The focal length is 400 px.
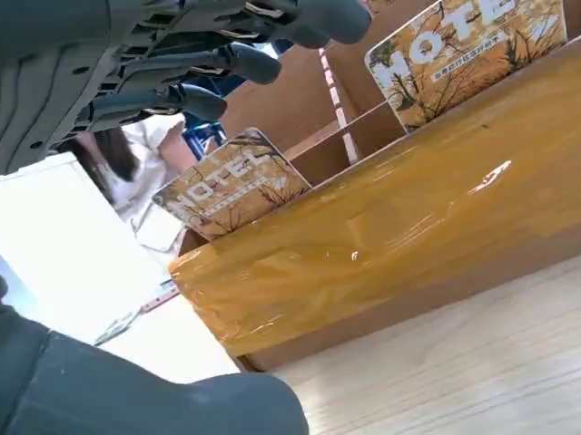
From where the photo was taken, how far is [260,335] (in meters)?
0.176

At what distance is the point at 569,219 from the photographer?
0.453ft

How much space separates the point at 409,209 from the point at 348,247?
0.027 m

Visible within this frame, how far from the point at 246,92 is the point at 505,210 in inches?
7.64

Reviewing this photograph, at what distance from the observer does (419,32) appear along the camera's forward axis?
113mm

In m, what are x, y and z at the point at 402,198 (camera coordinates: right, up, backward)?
(0.040, 0.007, -0.144)

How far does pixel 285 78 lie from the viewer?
27.2 centimetres

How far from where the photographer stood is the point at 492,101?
5.04 inches

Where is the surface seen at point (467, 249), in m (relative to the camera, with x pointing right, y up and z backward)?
(0.064, -0.012, -0.147)

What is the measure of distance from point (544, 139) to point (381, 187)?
51 mm

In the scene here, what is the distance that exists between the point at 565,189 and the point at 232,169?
0.111m

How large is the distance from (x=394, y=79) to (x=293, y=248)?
7.1cm

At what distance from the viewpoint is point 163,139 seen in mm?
850

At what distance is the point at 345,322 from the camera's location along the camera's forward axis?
6.59 inches

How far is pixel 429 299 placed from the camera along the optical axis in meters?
0.158

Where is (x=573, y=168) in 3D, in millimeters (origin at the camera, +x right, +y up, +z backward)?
(90, 16, -131)

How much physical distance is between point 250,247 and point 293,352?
2.18 inches

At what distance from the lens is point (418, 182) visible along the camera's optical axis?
140 millimetres
